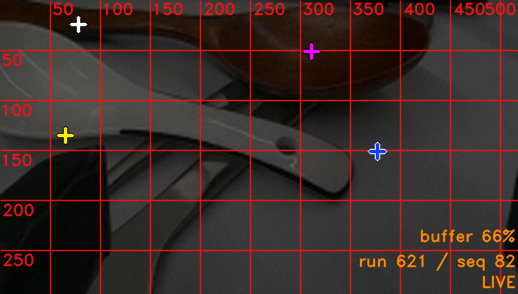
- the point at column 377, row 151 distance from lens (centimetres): 15
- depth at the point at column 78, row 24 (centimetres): 18
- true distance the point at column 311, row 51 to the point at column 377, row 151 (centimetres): 4
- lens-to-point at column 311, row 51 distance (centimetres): 15
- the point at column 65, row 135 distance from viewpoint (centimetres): 15
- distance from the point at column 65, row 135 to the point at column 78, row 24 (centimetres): 5
